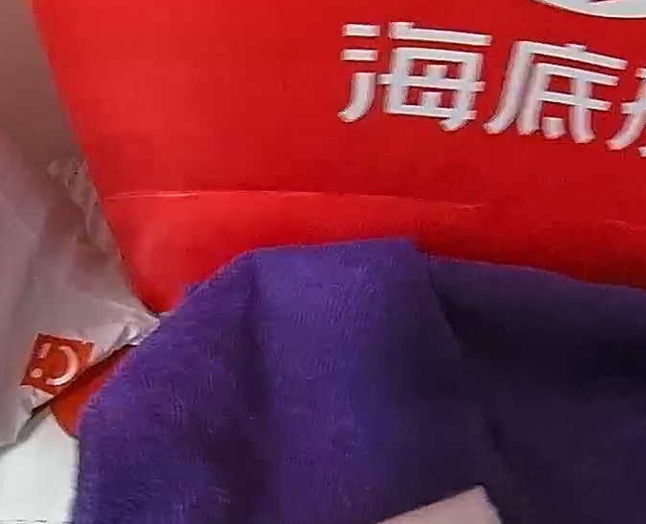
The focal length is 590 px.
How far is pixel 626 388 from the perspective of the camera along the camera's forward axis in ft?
0.544

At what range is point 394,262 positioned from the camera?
156mm

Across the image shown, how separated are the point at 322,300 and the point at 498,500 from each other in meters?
0.072

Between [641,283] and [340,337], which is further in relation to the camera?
[641,283]

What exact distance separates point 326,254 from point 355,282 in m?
0.011

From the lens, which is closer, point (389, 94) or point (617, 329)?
point (389, 94)

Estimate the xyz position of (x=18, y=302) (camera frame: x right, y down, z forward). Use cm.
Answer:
(-8.9, 0.7, 15.7)

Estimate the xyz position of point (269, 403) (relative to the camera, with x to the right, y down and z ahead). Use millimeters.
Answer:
(-14, 35, 145)

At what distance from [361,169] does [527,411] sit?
8.4cm

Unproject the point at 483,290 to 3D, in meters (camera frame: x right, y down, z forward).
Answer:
(0.044, 0.007, 0.158)

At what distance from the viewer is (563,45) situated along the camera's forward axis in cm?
11.6

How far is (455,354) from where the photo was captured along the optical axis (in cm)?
15.8

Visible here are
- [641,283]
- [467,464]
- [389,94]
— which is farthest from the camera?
[641,283]

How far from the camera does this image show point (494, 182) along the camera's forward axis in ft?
0.485

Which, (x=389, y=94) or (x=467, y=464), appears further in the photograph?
(x=467, y=464)

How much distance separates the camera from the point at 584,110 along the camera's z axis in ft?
0.421

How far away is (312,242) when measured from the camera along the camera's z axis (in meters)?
0.163

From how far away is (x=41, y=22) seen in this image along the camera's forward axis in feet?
0.371

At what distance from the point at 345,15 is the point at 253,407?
0.307 feet

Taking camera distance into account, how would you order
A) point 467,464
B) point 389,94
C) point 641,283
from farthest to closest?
point 641,283 → point 467,464 → point 389,94

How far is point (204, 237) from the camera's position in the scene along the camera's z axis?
0.537ft

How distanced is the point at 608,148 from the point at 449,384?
0.078 meters

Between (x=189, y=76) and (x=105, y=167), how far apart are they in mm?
37
